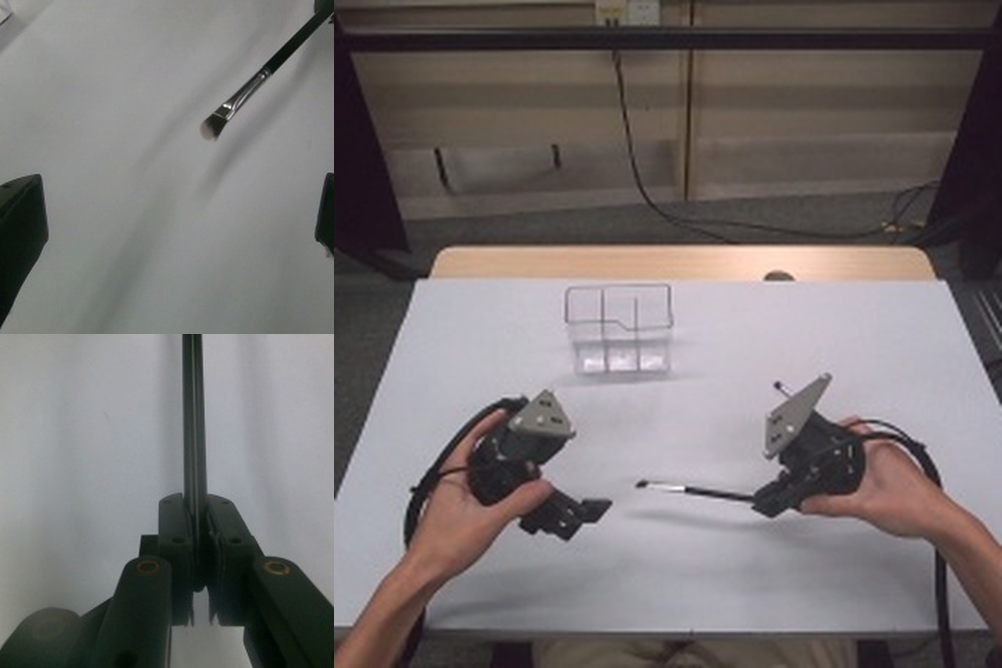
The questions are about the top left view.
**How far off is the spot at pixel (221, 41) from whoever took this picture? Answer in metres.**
Around 0.243 metres

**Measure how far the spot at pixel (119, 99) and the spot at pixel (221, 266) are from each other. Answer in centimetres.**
Around 12.9 centimetres

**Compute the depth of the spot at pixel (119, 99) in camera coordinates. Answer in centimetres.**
Around 21.2 centimetres

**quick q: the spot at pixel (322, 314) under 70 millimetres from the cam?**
No

